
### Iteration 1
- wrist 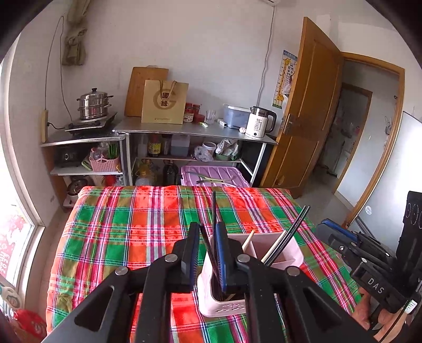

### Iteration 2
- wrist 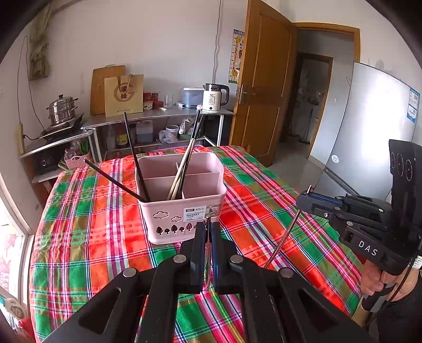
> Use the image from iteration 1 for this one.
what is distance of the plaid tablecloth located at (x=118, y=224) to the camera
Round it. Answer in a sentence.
The z-distance from the camera to the plaid tablecloth located at (x=118, y=224) is 35 cm.
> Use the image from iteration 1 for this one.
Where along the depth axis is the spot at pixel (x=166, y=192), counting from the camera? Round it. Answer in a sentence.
The z-distance from the camera to the spot at pixel (x=166, y=192) is 49 cm.
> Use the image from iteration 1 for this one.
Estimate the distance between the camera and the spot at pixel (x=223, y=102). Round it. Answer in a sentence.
The image puts the spot at pixel (x=223, y=102) at a depth of 135 cm.
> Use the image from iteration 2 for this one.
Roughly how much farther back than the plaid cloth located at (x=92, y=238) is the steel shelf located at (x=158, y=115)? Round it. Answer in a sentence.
Taking the plaid cloth located at (x=92, y=238) as the reference, the steel shelf located at (x=158, y=115) is farther away by 76 cm.
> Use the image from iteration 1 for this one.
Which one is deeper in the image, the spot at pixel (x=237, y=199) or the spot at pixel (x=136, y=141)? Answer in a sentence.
Of the spot at pixel (x=136, y=141) and the spot at pixel (x=237, y=199), the more distant from the viewpoint is the spot at pixel (x=136, y=141).
